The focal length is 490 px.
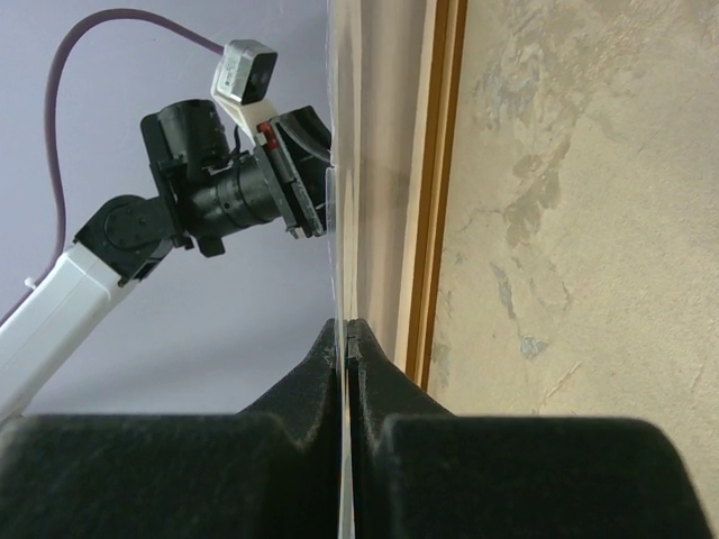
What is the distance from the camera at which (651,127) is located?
0.582ft

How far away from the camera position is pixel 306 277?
2.198ft

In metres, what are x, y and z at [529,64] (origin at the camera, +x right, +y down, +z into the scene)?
(0.088, -0.107, 0.255)

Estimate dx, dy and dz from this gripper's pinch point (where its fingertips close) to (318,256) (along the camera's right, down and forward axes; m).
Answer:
(-0.051, -0.035, 0.505)

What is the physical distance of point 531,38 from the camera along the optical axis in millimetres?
253

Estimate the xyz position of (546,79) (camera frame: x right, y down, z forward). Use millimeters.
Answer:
(92, -94, 242)

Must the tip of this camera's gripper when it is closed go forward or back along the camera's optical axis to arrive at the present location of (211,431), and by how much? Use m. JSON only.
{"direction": "back", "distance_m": 0.116}

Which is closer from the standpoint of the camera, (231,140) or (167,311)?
(231,140)

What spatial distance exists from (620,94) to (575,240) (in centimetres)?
6.3

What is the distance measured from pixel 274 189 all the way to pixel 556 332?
24.3 cm

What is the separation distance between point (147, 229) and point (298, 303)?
305 mm

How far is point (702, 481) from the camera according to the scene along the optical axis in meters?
0.159

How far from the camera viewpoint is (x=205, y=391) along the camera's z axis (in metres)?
0.739

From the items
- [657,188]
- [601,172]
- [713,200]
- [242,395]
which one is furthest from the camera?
[242,395]

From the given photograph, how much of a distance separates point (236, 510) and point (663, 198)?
18.7cm

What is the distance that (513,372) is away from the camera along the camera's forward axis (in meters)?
0.281

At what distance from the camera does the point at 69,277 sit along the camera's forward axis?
0.403 m

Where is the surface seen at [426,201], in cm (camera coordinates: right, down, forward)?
(5.2, -5.3, 38.2)

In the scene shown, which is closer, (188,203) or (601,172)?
(601,172)

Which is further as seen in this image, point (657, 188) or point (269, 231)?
point (269, 231)

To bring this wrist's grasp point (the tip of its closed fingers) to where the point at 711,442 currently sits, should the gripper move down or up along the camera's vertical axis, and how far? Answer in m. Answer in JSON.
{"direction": "down", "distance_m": 0.038}

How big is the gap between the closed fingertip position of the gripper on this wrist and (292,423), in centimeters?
7.8

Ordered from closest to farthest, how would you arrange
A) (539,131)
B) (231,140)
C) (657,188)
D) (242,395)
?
1. (657,188)
2. (539,131)
3. (231,140)
4. (242,395)

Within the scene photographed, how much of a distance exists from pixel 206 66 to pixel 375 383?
50.1 cm

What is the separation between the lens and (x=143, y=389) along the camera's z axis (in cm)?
71.5

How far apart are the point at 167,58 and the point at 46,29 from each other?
0.111 m

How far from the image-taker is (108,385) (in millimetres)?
701
